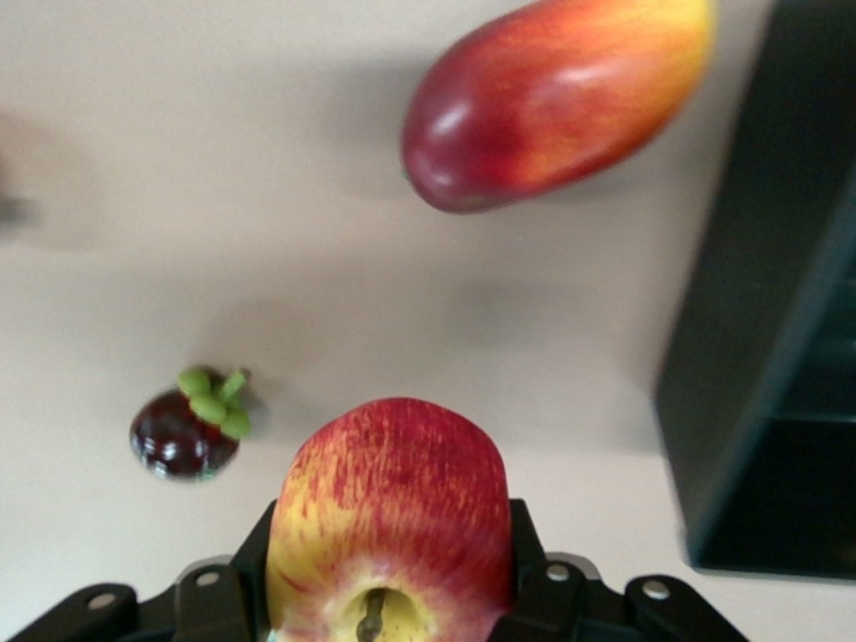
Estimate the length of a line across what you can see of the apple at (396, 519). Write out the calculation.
True size: about 6.1 cm
Edges: (272, 519), (510, 519)
Apparent size = 510 - 272 = 238 px
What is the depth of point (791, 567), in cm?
23.4
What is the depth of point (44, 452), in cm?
38.4
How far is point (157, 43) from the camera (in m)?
0.220
